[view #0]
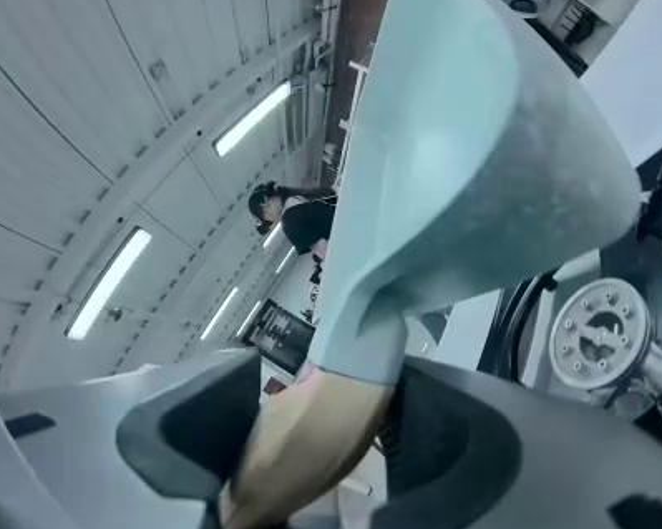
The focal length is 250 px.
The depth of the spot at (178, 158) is 2.1 metres.
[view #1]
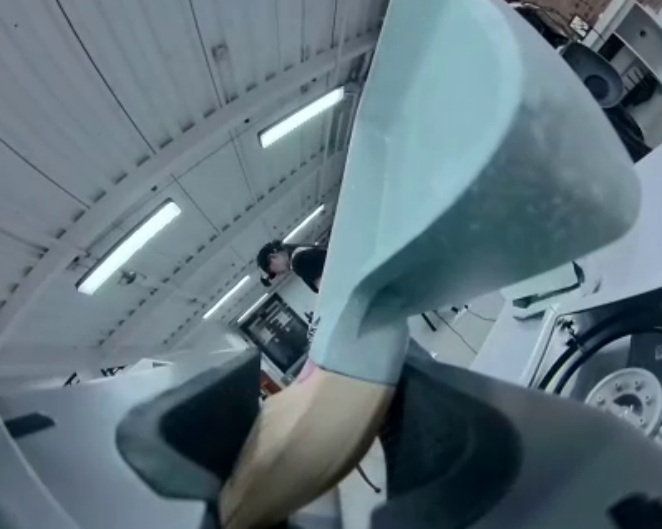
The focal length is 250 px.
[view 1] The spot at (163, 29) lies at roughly 1.0 metres from the camera.
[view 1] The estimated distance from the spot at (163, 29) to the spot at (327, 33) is 1.8 metres.
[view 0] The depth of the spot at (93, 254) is 1.7 metres.
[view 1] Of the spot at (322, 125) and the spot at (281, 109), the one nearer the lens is the spot at (281, 109).
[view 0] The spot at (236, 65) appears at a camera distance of 2.0 metres.
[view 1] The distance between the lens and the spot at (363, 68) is 2.8 metres.
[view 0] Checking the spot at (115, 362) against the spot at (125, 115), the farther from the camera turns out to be the spot at (115, 362).
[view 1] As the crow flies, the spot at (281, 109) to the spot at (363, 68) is 1.4 metres.
